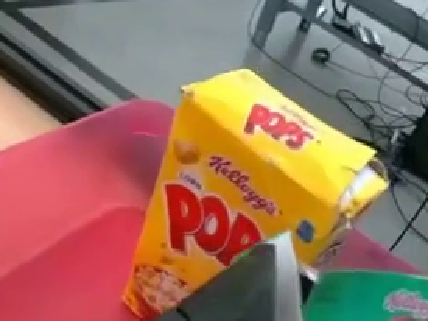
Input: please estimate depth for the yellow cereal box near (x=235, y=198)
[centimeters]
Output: Looking through the camera, the yellow cereal box near (x=235, y=198) is about 18.4cm away.
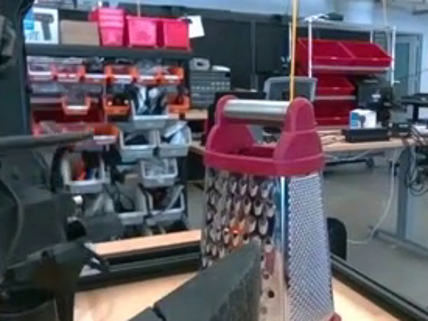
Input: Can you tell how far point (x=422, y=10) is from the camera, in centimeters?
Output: Point (x=422, y=10) lies at roughly 537.6cm from the camera.
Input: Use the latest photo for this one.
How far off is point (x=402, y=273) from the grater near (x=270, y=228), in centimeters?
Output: Going straight from the grater near (x=270, y=228) to point (x=402, y=273) covers 260.8cm.
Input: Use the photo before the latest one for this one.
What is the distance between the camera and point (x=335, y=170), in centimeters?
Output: In camera coordinates, point (x=335, y=170) has a depth of 16.6cm.
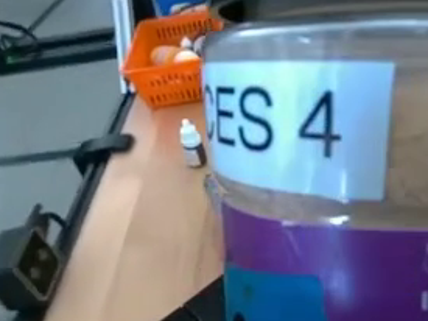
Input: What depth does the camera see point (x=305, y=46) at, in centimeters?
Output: The depth of point (x=305, y=46) is 4.7cm.
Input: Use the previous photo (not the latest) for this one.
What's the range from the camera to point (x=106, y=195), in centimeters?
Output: Along the camera's viewing axis, point (x=106, y=195) is 231.1cm out.
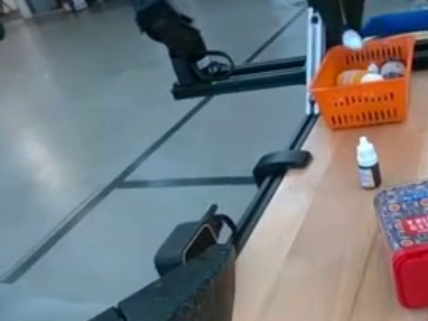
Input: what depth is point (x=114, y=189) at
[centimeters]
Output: Point (x=114, y=189) appears at a camera distance of 265.3cm.
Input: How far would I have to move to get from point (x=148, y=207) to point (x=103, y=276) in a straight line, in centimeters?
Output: From point (x=148, y=207) to point (x=103, y=276) it is 44.6cm.
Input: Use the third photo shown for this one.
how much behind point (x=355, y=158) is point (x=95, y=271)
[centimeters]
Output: Behind point (x=355, y=158), at a greater camera distance, sits point (x=95, y=271), by 37.4cm.
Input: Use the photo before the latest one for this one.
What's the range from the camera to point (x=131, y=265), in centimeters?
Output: The camera sees point (x=131, y=265) at a depth of 41.6cm.
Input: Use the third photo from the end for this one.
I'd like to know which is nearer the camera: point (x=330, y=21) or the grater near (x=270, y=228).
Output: Of point (x=330, y=21) and the grater near (x=270, y=228), the lower depth value goes to the grater near (x=270, y=228).
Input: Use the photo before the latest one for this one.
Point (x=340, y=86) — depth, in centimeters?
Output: The image puts point (x=340, y=86) at a depth of 4.7cm.
